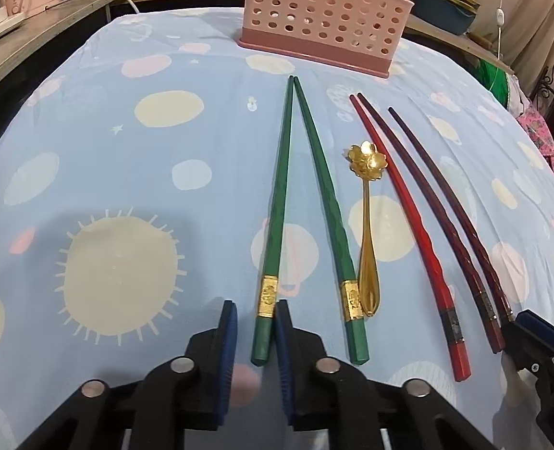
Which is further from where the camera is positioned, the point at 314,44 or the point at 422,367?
the point at 314,44

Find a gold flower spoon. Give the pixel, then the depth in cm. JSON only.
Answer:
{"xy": [367, 208], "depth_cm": 17.3}

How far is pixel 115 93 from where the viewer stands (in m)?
0.208

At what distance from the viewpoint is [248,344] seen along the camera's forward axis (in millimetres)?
117

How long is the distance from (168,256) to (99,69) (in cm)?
23.7

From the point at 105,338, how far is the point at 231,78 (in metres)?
0.226

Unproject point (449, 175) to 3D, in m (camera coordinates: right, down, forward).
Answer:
(0.142, -0.041, 0.210)

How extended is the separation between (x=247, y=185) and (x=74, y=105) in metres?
0.177

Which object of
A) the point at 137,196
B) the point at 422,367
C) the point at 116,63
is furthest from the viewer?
the point at 116,63

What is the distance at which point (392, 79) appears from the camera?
1.014ft

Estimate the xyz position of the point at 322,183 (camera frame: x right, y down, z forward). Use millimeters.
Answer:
(28, -25, 177)

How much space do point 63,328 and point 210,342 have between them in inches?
3.02

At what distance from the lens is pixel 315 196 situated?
171mm

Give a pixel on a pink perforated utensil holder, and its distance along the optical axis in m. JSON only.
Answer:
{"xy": [322, 0], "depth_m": 0.244}

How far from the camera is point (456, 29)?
0.611 metres

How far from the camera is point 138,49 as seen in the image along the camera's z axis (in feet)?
0.868

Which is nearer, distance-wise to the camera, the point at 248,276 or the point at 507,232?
the point at 248,276

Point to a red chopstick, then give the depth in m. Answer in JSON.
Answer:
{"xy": [421, 234], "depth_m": 0.165}

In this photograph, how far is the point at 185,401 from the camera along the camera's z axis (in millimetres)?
64

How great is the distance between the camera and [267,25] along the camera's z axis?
27.5 cm
